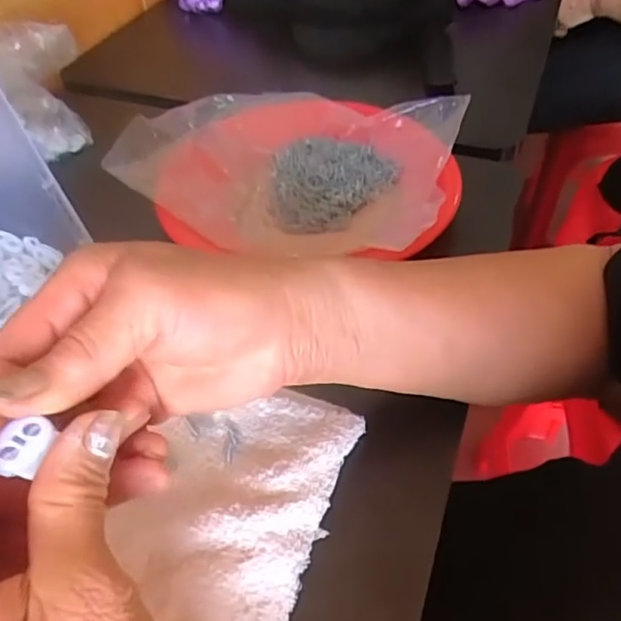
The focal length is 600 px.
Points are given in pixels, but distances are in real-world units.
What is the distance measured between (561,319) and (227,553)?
20.4 centimetres

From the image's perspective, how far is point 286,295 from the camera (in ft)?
0.82

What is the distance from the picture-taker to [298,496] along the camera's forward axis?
291 mm

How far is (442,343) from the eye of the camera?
0.29 meters

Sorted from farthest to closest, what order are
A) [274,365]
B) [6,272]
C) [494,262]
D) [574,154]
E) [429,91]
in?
[574,154]
[429,91]
[6,272]
[494,262]
[274,365]

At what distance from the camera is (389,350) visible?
285 millimetres

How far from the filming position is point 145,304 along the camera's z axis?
0.716ft

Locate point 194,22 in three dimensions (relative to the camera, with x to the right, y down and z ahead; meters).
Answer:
(-0.144, -0.363, 0.780)

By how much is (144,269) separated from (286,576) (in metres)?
0.15

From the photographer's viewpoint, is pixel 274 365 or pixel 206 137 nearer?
pixel 274 365

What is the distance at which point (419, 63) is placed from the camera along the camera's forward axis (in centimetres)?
71.4

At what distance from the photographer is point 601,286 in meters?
0.33

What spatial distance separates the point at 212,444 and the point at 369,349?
0.10 m

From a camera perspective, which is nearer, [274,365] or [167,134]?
[274,365]

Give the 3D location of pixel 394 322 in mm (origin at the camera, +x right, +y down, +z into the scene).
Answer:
(40, 6, 280)

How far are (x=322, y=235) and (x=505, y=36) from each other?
460 millimetres

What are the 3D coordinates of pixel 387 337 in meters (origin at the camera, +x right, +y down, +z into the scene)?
(0.037, 0.013, 0.282)

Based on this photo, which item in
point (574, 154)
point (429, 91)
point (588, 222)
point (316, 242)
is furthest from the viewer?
point (574, 154)

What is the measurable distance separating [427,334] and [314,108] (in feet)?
1.09

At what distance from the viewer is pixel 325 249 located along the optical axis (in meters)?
0.46

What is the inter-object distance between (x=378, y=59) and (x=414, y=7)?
67mm

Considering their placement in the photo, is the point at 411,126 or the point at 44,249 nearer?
the point at 44,249

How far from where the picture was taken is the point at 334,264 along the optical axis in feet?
0.89
